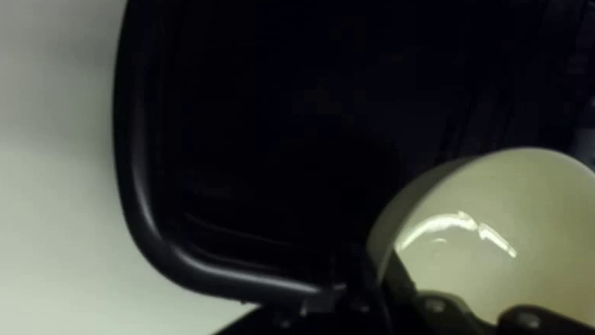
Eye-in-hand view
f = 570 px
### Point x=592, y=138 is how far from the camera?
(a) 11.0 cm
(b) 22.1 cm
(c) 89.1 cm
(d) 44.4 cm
b

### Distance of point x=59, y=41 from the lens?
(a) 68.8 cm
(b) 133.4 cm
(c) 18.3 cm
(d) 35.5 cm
c

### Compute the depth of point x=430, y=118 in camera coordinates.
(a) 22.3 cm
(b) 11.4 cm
a

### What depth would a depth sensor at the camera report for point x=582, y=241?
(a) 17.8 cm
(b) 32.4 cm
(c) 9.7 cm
a

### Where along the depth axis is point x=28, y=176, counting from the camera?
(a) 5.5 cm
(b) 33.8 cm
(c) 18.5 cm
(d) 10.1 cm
c

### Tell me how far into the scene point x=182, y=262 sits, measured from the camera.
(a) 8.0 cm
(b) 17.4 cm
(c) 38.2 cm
b

